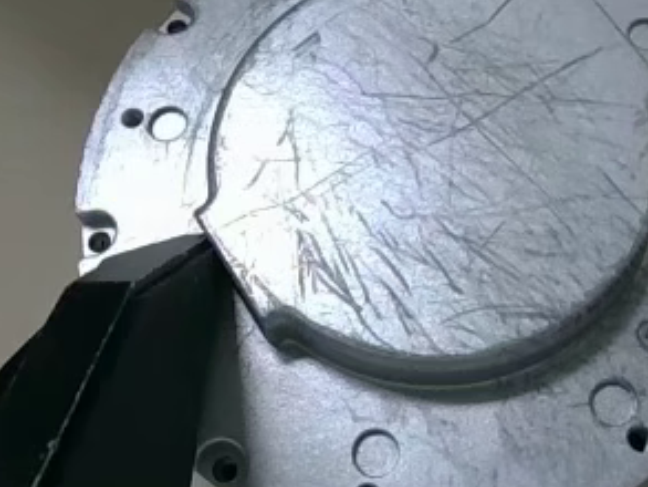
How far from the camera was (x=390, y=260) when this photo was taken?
94 mm

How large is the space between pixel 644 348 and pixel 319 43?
52 mm

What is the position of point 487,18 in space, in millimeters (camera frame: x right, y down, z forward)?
(20, -27, 104)

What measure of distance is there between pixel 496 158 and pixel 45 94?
0.289ft

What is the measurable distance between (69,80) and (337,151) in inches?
2.82

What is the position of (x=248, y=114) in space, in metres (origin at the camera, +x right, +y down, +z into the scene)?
(-0.009, -0.015, 0.103)

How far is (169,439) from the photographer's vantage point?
85 millimetres

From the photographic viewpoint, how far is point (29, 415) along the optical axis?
0.220 feet

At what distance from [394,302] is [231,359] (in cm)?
1.9

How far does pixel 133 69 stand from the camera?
0.368 ft

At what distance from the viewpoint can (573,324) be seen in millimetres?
91

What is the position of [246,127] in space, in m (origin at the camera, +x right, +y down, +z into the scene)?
(-0.009, -0.014, 0.102)

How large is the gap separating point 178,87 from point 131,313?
41mm

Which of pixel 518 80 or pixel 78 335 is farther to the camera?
pixel 518 80

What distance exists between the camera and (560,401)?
0.303ft

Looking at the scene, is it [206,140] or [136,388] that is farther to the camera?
[206,140]

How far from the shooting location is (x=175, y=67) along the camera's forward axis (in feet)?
0.366

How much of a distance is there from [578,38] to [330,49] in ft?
0.099

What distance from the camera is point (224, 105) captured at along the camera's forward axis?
104 millimetres

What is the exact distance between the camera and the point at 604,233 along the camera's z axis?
3.66 inches
